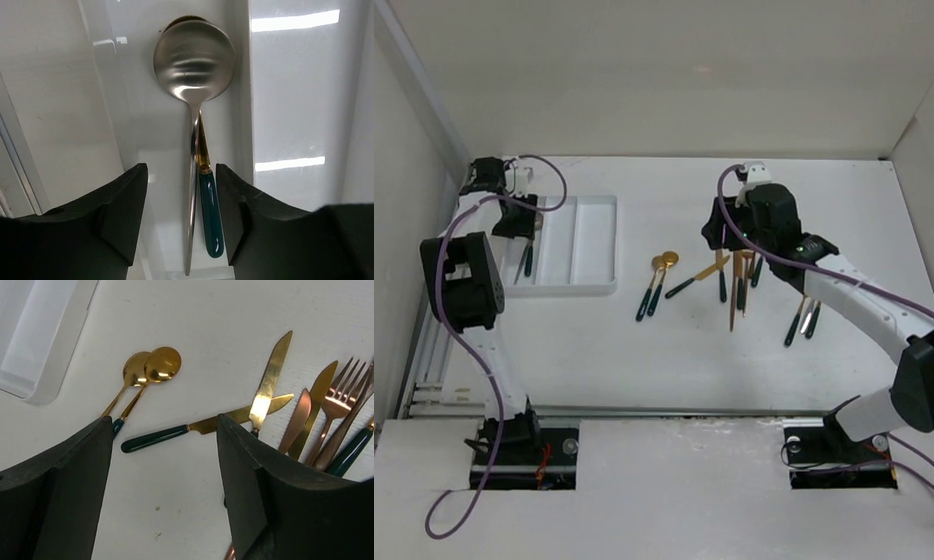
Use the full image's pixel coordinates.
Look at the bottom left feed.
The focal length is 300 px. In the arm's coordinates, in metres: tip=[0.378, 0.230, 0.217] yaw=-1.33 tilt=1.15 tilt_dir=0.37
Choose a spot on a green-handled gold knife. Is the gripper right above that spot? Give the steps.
Green-handled gold knife: at (189, 428)
Spot straight below the gripper: (218, 442)
Gap right in the picture ≈ -0.031 m
Gap up in the picture ≈ 0.017 m
Picture right, in the arm's axes = (cos(yaw), sin(yaw)) = (cos(-1.33), sin(-1.33)) = (0.238, -0.971)
Picture up, in the arm's axes = (-sin(yaw), cos(yaw)) = (0.971, 0.238)
Move = gap right × picture right + gap up × picture up = -0.031 × (0.238, -0.971) + 0.017 × (0.971, 0.238) = (0.009, 0.034) m
New position = tip + move = (0.378, 0.230) + (0.009, 0.034) = (0.387, 0.264) m
Distance to move = √(0.009² + 0.034²) = 0.035 m
Lined up (within 0.02 m)? 0.035 ≥ 0.02, so no
